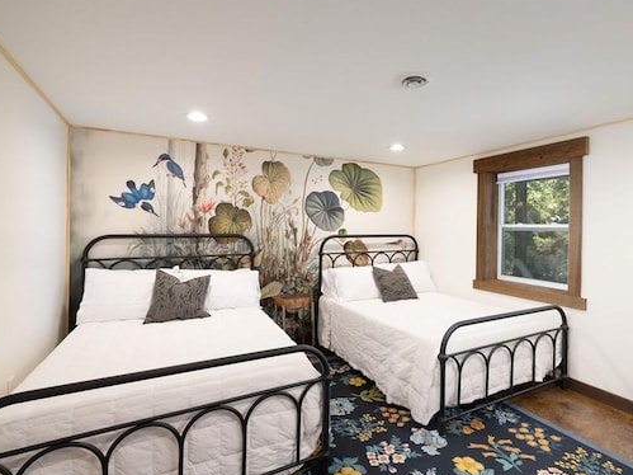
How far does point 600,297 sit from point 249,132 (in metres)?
3.15

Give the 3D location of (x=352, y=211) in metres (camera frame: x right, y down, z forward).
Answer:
(0.44, -0.31, 3.97)

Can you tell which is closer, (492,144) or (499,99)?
(499,99)

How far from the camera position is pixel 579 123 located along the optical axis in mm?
2377

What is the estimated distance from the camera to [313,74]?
1797 mm

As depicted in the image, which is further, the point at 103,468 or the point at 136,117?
the point at 136,117

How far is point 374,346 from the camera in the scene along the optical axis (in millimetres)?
2645

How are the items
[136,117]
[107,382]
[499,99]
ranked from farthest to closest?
[136,117] > [499,99] > [107,382]

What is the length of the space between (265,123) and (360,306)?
179 cm

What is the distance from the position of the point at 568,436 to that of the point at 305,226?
282 centimetres

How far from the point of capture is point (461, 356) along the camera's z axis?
7.04ft

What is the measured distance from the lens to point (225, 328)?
2388mm

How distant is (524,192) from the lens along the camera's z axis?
319 centimetres

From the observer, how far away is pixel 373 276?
3505 millimetres

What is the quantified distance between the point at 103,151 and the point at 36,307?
1402mm

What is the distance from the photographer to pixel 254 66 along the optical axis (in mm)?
1753

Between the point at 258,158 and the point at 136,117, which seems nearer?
the point at 136,117

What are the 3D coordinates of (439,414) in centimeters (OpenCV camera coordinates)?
(79, 112, 207)

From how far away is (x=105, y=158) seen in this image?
3.03 metres

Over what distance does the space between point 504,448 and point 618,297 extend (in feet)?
4.76

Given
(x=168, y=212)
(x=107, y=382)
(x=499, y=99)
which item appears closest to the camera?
(x=107, y=382)

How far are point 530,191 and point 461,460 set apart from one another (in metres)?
2.51

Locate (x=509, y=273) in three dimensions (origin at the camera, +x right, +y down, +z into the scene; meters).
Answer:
(2.03, 0.38, 3.34)
